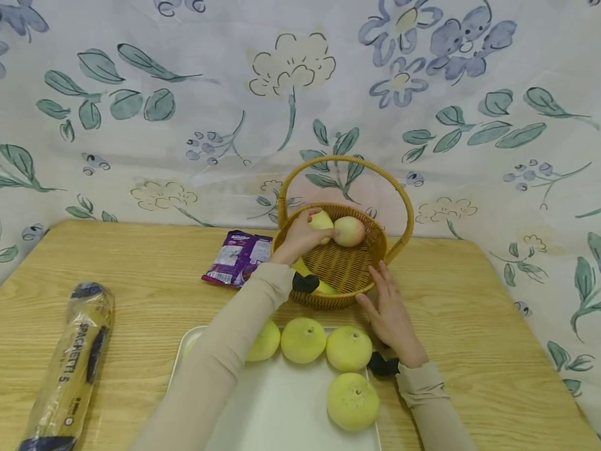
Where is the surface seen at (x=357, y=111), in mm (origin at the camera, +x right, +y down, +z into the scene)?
(97, -216, 507)

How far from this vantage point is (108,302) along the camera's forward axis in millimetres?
516

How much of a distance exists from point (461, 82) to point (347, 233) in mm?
358

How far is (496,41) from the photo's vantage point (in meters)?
0.42

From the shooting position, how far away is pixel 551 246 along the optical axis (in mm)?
534

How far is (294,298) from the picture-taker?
571 millimetres

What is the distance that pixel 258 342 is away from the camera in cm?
43.5

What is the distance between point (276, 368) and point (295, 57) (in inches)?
21.01

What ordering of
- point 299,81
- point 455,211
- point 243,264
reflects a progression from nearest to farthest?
point 299,81
point 243,264
point 455,211

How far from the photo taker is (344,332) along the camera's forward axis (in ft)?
1.50

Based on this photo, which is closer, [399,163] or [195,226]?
[399,163]

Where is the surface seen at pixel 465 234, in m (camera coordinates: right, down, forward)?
(0.400, 0.025, 0.713)

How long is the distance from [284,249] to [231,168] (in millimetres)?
233

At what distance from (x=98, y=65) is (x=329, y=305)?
0.55m

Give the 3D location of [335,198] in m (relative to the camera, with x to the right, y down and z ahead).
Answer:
(0.080, -0.068, 0.671)

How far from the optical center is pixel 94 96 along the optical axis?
466mm

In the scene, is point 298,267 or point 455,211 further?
point 455,211

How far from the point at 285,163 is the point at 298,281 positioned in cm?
26.4

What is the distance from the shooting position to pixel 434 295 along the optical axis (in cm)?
61.0

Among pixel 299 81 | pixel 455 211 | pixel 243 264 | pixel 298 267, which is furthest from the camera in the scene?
pixel 455 211

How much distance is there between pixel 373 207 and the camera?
68.6 cm

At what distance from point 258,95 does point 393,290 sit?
1.386 ft

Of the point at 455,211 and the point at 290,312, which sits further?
the point at 455,211
